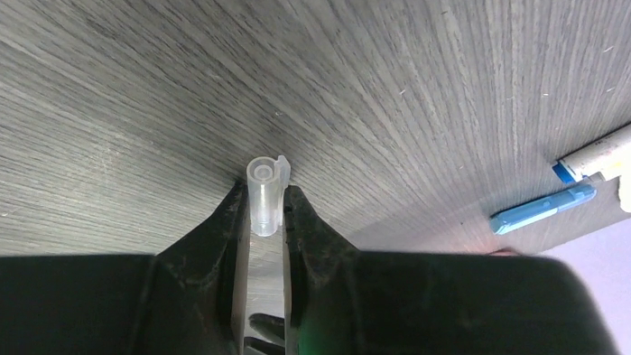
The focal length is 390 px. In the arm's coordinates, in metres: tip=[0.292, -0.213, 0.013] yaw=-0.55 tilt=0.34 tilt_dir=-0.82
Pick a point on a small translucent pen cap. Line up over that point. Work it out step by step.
Small translucent pen cap: at (267, 170)
Where the gripper would land: (262, 188)
Error right in the image: about 0.001 m
Error up in the image: about 0.016 m
Image right, in the arm's axes = (cos(yaw), sin(yaw)) = (cos(-0.55), sin(-0.55)) = (0.853, -0.523)
Image up, in the arm's axes = (-sin(yaw), cos(yaw)) = (0.523, 0.853)
Move = error right * image right + error up * image up = 0.001 * (0.853, -0.523) + 0.016 * (0.523, 0.853) = (0.009, 0.013) m
Goal = tip + move = (0.292, -0.213) + (0.009, 0.013) = (0.301, -0.200) m
Distance to move = sqrt(0.009^2 + 0.013^2) = 0.016 m
Lined up to begin with (within 0.02 m)? 0.016 < 0.02, so yes
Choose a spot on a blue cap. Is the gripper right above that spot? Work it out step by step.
Blue cap: at (560, 170)
Where the gripper would land: (262, 188)
Error right in the image: about 0.186 m
Error up in the image: about -0.070 m (measured parallel to the ground, though from here the point appears above the landing spot)
Image right, in the arm's axes = (cos(yaw), sin(yaw)) = (cos(-0.55), sin(-0.55)) = (0.853, -0.523)
Image up, in the arm's axes = (-sin(yaw), cos(yaw)) = (0.523, 0.853)
Move = error right * image right + error up * image up = 0.186 * (0.853, -0.523) + (-0.070) * (0.523, 0.853) = (0.122, -0.157) m
Goal = tip + move = (0.292, -0.213) + (0.122, -0.157) = (0.414, -0.370) m
Distance to move = sqrt(0.122^2 + (-0.157)^2) = 0.199 m
Lined up (within 0.02 m)? 0.199 >= 0.02, so no
